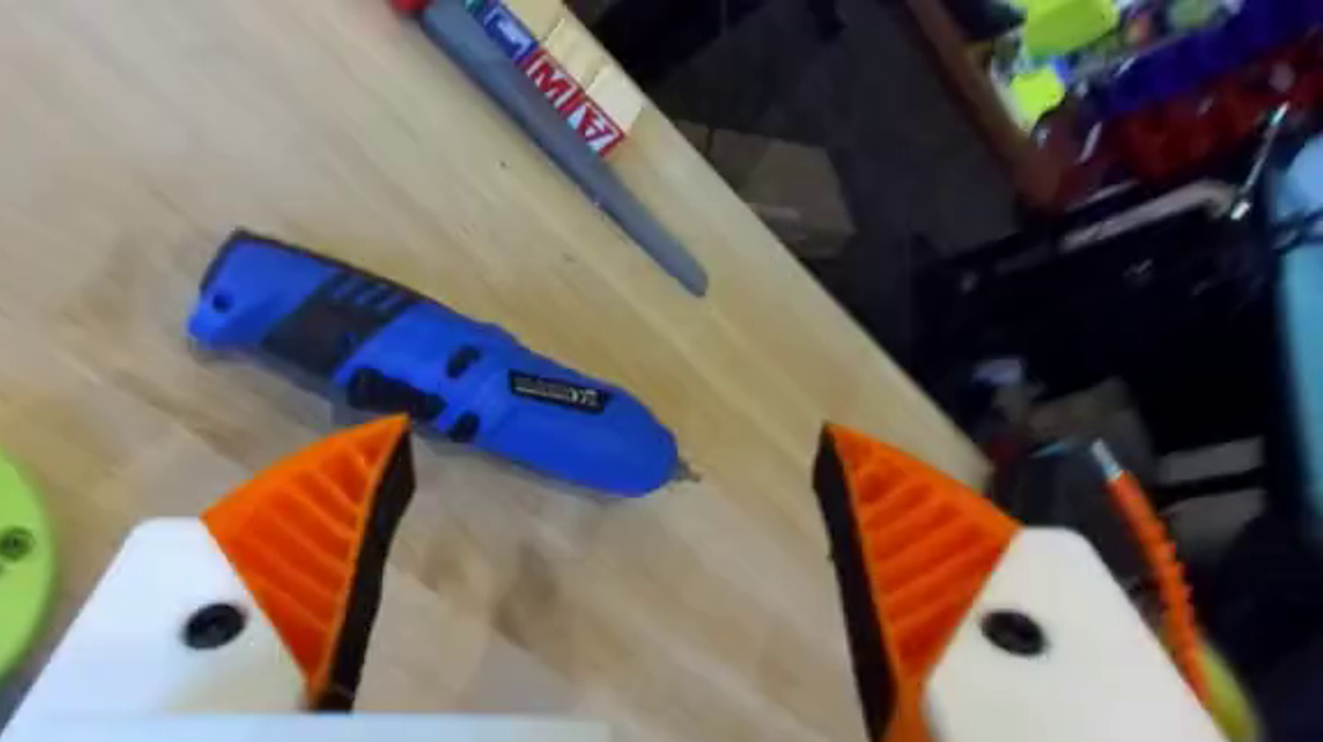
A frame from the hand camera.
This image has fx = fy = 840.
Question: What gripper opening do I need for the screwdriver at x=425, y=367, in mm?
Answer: ~45 millimetres

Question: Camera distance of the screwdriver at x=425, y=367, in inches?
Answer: ~11.9 inches

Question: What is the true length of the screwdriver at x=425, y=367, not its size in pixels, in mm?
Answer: ~201 millimetres

